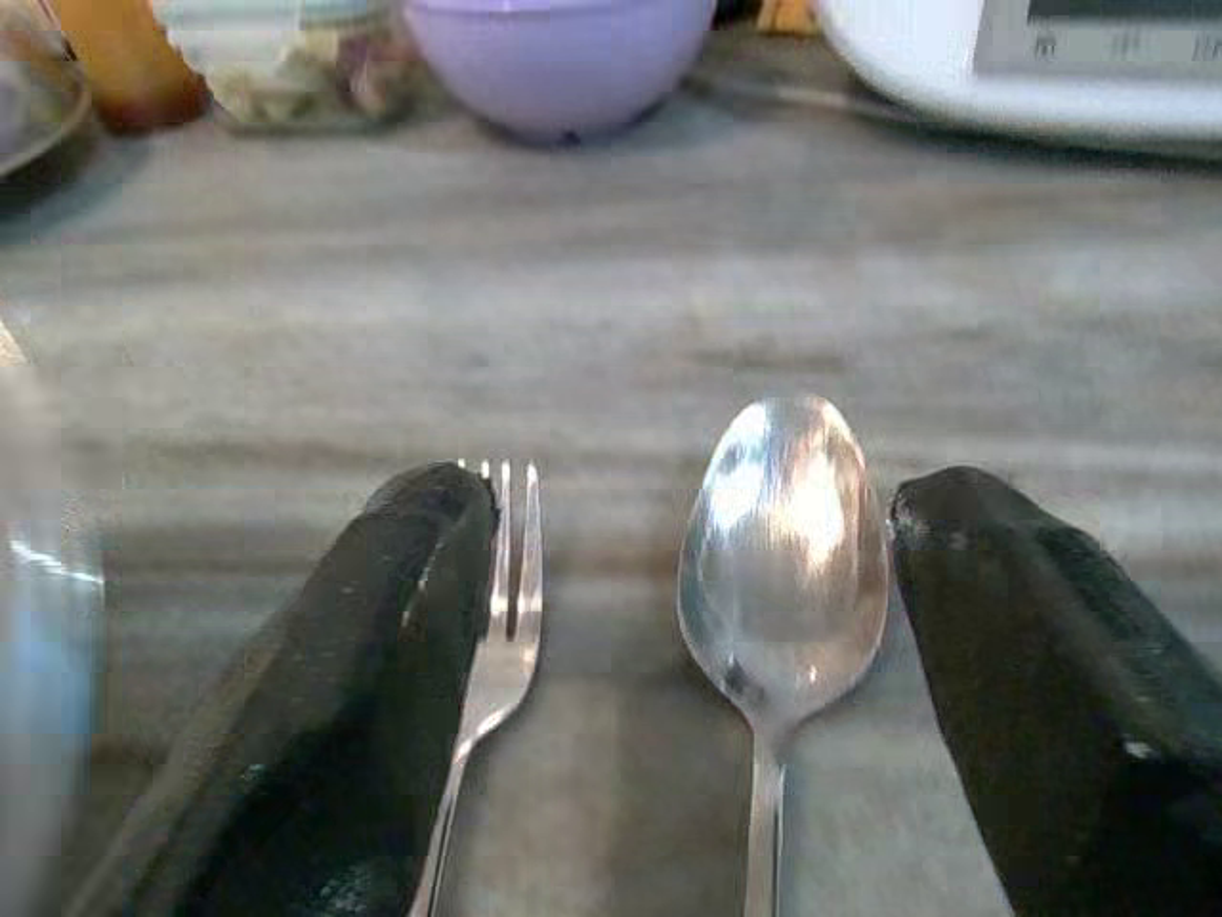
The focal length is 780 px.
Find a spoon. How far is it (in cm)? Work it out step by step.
Pixel: (783, 562)
Endpoints: (694, 656), (873, 656)
Span in pixels = 873 - 694 = 179 px
Physical span ~ 3.2 cm
Depth = focal length * physical span / span in pixels = 780 * 3.2 / 179 = 13.9 cm
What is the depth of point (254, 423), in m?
0.20
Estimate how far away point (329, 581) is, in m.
0.07
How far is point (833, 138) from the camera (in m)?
0.31
